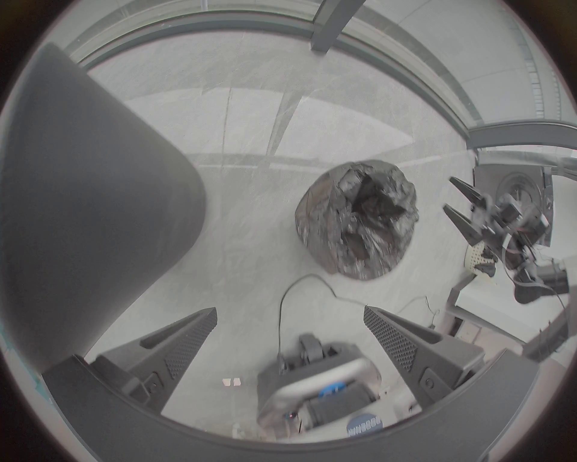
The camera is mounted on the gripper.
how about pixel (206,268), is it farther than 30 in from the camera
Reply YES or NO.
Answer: NO
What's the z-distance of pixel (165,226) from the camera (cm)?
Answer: 16.8 cm
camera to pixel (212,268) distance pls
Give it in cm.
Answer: 43.5 cm
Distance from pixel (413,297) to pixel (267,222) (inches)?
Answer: 38.4 in
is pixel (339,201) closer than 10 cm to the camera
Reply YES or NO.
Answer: NO
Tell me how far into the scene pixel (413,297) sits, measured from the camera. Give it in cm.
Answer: 74.3 cm
